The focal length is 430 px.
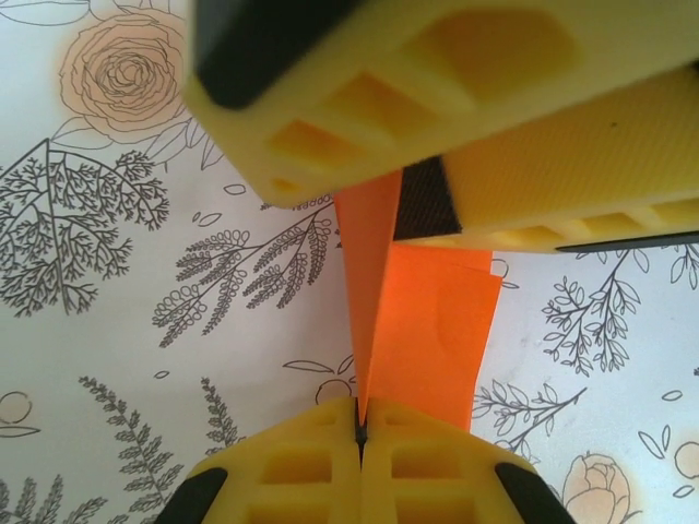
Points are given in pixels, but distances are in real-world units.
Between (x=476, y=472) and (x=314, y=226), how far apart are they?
0.226ft

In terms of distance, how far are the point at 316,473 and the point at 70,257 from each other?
3.22 inches

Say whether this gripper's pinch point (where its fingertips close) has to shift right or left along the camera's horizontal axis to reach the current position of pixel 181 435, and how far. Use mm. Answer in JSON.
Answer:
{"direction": "left", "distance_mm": 41}

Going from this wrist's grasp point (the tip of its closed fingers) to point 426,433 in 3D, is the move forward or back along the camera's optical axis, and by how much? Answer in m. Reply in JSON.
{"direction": "back", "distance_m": 0.021}

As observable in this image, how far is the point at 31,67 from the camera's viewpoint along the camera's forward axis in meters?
0.117

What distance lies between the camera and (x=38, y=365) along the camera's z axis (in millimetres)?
99

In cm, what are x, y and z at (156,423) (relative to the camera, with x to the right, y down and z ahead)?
(-4.6, 3.7, 9.8)

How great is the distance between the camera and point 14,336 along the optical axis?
10.1 cm

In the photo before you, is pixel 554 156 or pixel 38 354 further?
pixel 38 354

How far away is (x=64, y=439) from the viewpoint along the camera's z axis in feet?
0.315

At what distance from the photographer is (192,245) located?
0.108 meters

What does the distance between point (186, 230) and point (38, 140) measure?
4.8cm

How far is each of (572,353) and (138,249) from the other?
0.368 feet

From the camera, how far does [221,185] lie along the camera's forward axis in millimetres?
112

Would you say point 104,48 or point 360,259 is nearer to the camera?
point 360,259

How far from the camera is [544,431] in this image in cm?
10.1

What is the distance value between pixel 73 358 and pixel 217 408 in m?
0.037

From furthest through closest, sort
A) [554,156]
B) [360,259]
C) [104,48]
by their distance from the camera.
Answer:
[104,48] → [360,259] → [554,156]

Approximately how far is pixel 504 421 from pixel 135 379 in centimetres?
8.8

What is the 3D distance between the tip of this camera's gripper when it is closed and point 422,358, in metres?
0.020

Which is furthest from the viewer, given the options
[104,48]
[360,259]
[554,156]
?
[104,48]

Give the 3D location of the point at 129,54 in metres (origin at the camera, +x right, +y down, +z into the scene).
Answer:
(-0.063, -0.059, 0.119)

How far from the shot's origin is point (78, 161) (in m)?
0.111

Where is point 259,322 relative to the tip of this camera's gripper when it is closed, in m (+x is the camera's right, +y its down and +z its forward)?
(-0.025, -0.020, 0.010)

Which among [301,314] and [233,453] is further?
[301,314]

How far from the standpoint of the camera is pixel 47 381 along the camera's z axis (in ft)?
0.323

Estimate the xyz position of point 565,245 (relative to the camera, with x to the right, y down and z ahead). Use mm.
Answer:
(39, -3, 78)
